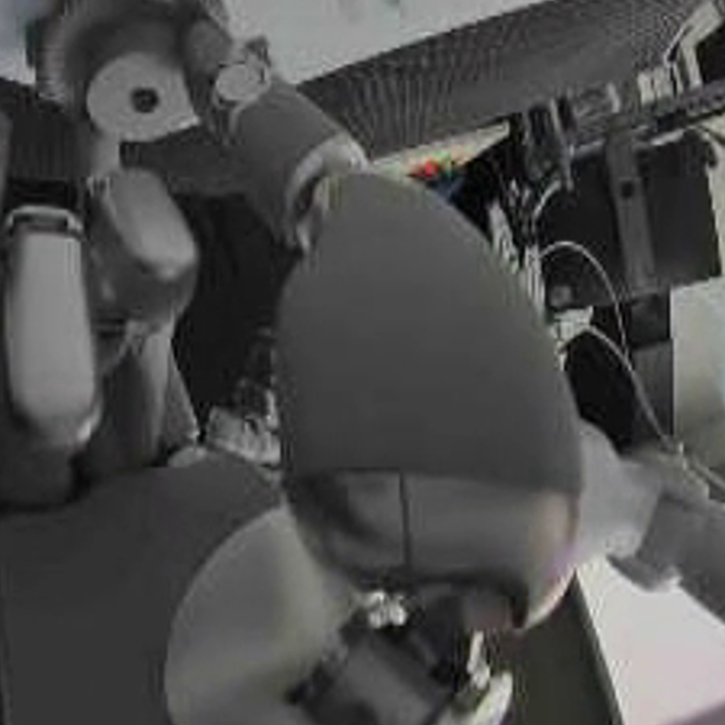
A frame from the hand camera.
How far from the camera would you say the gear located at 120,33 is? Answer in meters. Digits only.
0.085
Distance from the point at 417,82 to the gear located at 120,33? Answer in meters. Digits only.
0.289
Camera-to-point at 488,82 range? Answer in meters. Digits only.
0.382
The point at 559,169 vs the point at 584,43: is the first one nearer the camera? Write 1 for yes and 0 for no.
0
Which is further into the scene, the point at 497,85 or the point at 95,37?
point at 497,85
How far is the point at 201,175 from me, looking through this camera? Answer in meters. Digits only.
0.437
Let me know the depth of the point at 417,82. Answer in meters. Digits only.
0.328
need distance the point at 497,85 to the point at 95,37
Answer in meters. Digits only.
0.412
